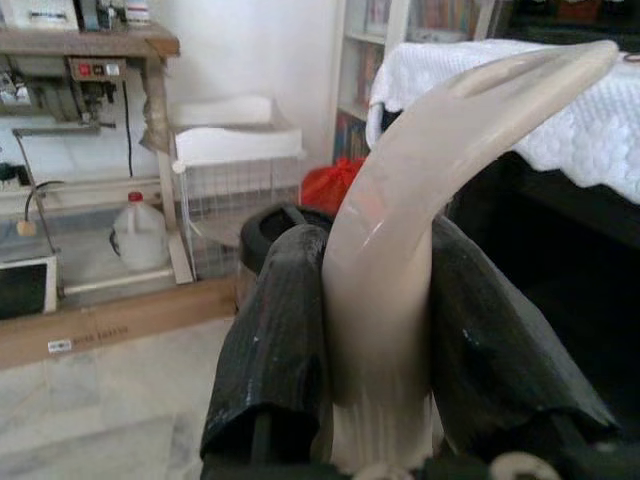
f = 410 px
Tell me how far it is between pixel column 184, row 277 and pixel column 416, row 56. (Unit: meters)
0.822 meters.
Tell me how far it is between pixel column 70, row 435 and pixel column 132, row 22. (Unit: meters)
0.983 meters.
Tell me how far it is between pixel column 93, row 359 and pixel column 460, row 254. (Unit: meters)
1.081 meters.
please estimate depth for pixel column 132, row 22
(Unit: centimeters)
103.5 centimeters.
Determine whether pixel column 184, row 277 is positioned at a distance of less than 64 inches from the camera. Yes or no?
Yes.
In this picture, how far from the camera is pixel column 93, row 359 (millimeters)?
939 millimeters.
